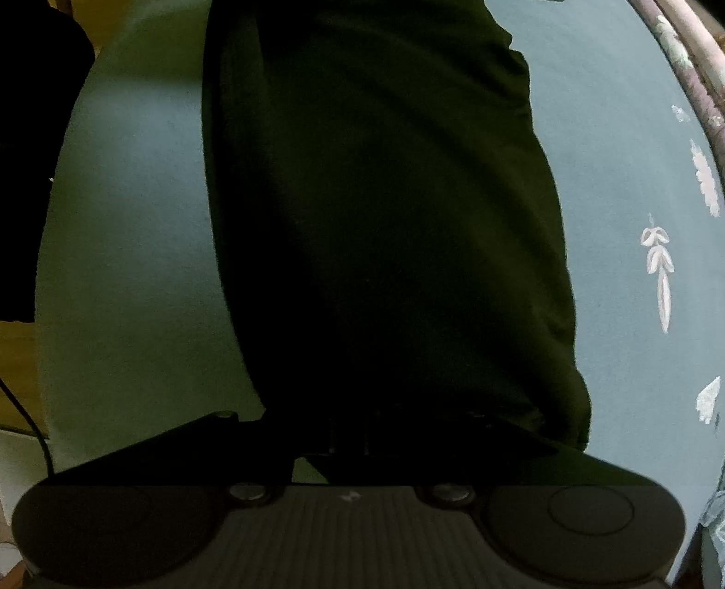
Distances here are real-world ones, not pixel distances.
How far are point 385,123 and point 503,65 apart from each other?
125 mm

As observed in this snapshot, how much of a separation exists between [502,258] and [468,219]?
28 mm

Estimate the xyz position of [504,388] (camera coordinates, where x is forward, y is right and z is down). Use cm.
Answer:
(16.7, 7.6, 4.9)

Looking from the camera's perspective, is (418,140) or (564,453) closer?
(564,453)

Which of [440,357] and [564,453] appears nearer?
[564,453]

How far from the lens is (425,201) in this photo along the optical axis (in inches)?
6.56

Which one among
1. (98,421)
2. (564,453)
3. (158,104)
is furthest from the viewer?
(158,104)

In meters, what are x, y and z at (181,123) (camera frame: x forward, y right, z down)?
(0.162, -0.104, -0.101)

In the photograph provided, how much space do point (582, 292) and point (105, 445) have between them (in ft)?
1.083

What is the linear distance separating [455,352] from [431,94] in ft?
0.483

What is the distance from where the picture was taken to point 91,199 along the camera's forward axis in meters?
0.146

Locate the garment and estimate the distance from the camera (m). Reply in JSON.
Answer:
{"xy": [376, 216], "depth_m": 0.161}

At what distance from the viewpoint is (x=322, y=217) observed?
0.511 feet

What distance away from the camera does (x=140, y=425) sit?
144 mm

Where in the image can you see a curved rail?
(685, 73)

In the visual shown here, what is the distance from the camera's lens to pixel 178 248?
0.158 meters

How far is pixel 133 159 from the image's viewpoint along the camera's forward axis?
0.509 ft

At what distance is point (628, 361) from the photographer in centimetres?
23.4

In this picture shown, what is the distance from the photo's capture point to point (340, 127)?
0.163 m
